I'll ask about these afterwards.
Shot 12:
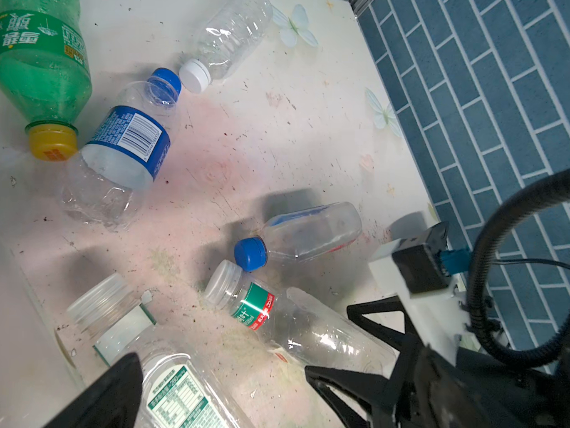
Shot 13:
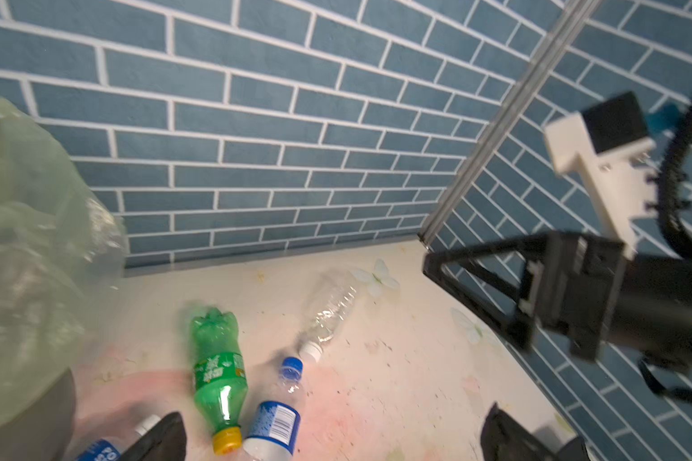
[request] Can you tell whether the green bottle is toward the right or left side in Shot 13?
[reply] left
